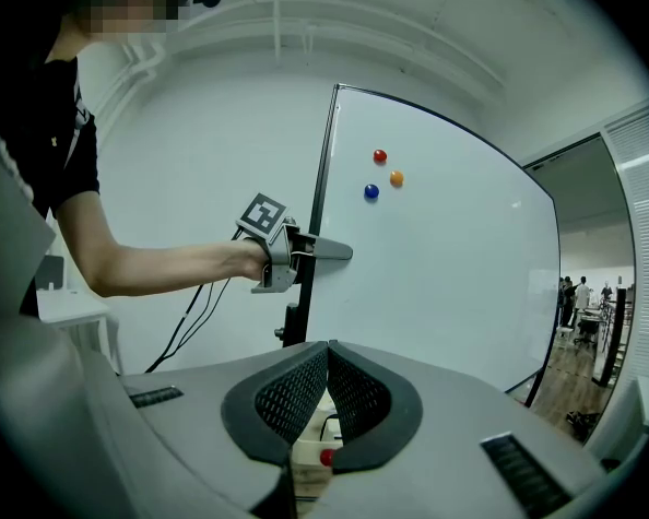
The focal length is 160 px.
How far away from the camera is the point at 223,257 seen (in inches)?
8.84

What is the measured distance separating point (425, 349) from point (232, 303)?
36.29 inches

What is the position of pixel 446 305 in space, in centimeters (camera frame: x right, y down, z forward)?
(18.3, 7.0, 21.1)

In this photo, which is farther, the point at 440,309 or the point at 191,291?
the point at 191,291

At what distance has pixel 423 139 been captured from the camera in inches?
9.55

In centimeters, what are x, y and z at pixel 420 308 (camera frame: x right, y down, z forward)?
(13.4, 7.0, 20.8)

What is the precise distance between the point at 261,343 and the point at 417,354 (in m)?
0.87

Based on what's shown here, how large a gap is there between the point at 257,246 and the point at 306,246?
0.247 ft

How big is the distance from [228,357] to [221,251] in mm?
917

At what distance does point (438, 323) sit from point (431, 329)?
0.02 meters

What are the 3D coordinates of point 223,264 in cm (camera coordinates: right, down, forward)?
(-15.1, 0.9, 22.7)

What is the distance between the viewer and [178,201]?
2.694ft

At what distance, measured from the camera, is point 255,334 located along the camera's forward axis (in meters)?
0.84

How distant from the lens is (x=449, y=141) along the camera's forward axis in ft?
0.82

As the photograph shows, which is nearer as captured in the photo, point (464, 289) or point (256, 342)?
point (464, 289)

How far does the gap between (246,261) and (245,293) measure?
2.343 ft

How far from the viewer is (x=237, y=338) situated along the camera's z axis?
82.8 cm

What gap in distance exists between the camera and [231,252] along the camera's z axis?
0.23m

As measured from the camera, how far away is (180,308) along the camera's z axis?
78.7 centimetres

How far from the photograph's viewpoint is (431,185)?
0.998ft
